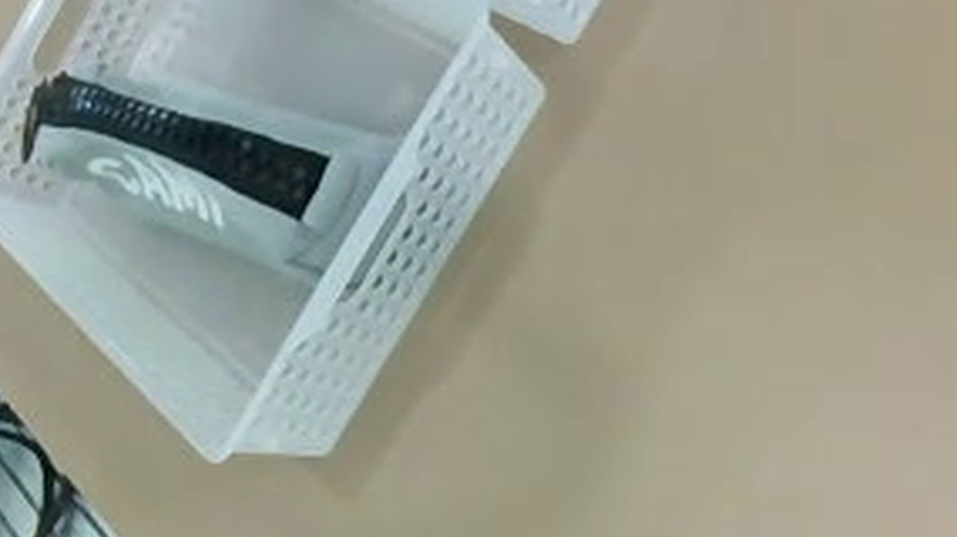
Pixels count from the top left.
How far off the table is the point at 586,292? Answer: Its height is 0 millimetres.
